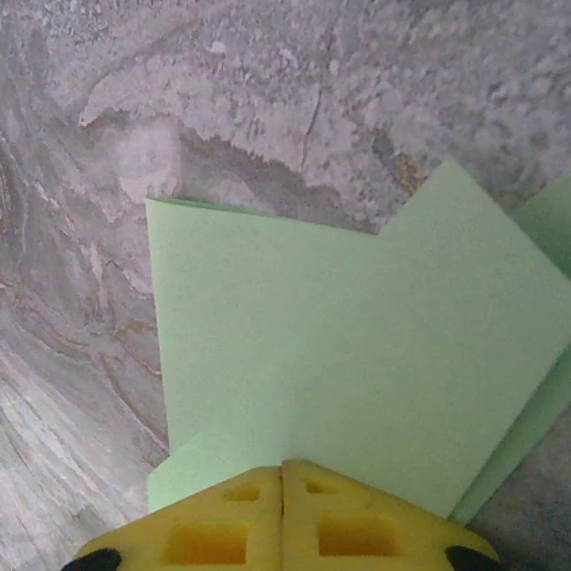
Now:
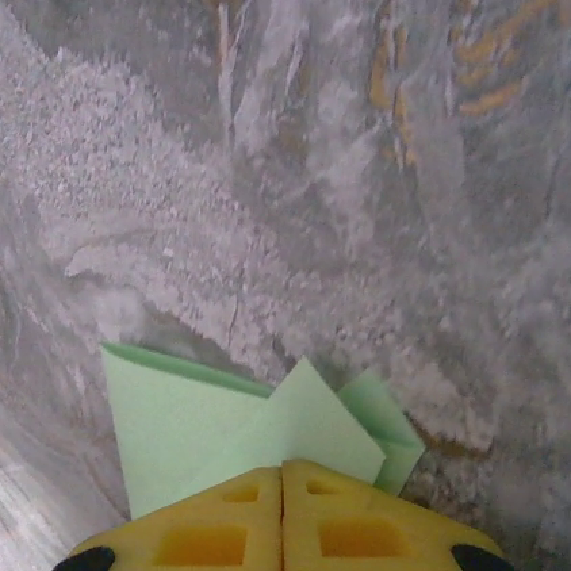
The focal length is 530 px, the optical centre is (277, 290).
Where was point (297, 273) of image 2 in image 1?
[425, 16]
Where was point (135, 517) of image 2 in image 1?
[163, 421]
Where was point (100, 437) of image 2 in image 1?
[121, 329]
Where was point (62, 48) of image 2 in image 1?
out of view
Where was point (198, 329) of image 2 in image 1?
[256, 151]
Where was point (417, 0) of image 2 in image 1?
out of view
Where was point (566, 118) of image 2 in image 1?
out of view
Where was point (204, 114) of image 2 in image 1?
out of view
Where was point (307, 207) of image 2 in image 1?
out of view
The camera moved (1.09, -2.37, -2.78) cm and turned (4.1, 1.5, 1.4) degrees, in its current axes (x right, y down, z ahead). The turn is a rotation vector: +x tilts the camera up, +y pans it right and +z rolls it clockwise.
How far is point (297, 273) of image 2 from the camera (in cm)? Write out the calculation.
Same point in image 1: (425, 16)
Lens distortion: small
With the camera's turn undone = (425, 16) rotated by (-4.1, -1.5, -1.4) degrees = (399, 61)
Shift in y = 61 − 273 = -212 px
Pixels from centre = 61 − 290 = -229 px
Depth = (focal length × move down − pixels from centre × move ahead) ÷ shift = (530 × (-2.37) − (-229) × (-2.78)) ÷ (-212) = (-1256.1 − 636.62) ÷ (-212) = -1892.72 ÷ (-212) = 8.9 cm
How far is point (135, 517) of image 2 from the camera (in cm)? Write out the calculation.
Same point in image 1: (163, 421)
Lens distortion: small
With the camera's turn undone = (163, 421) rotated by (-4.1, -1.5, -1.4) degrees = (150, 466)
Shift in y = 466 − 517 = -51 px
Pixels from centre = 466 − 290 = 176 px
Depth = (focal length × move down − pixels from centre × move ahead) ÷ shift = (530 × (-2.37) − 176 × (-2.78)) ÷ (-51) = (-1256.1 − (-489.28)) ÷ (-51) = -766.82 ÷ (-51) = 15.0 cm
